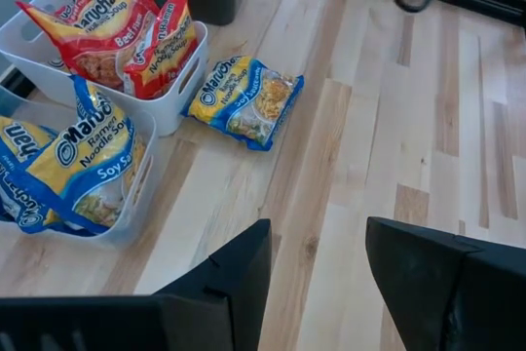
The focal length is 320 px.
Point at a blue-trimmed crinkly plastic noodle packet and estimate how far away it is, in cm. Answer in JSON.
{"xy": [245, 97], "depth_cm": 41.0}
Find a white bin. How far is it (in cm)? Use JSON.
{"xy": [25, 53], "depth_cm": 36.7}
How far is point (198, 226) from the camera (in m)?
0.358
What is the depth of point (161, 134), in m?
0.397
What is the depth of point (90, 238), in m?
0.275
